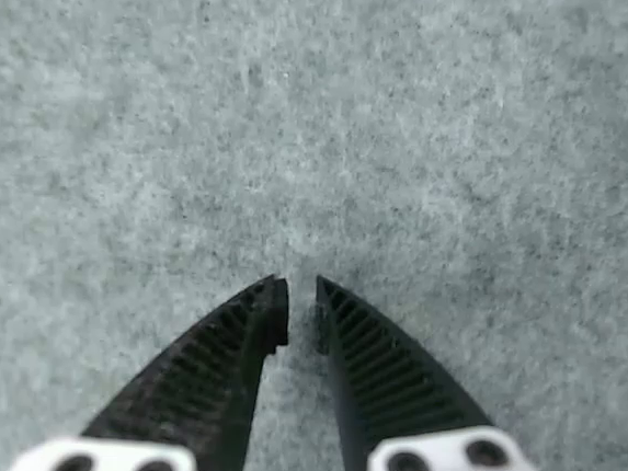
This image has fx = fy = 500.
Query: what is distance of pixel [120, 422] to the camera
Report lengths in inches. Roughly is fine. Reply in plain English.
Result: The range from the camera to pixel [120, 422] is 3 inches.
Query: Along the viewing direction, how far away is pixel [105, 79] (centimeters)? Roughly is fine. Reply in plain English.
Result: Relative to the camera, pixel [105, 79] sits at a depth of 14 centimeters.
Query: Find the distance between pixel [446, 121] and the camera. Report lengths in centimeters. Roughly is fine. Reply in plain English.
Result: Pixel [446, 121] appears at a camera distance of 14 centimeters.
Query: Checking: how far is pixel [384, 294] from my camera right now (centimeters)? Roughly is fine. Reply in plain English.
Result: The camera is separated from pixel [384, 294] by 13 centimeters.
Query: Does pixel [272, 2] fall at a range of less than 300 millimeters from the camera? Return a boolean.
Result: true
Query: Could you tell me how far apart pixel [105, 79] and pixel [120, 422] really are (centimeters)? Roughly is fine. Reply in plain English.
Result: From pixel [105, 79] to pixel [120, 422] it is 9 centimeters.
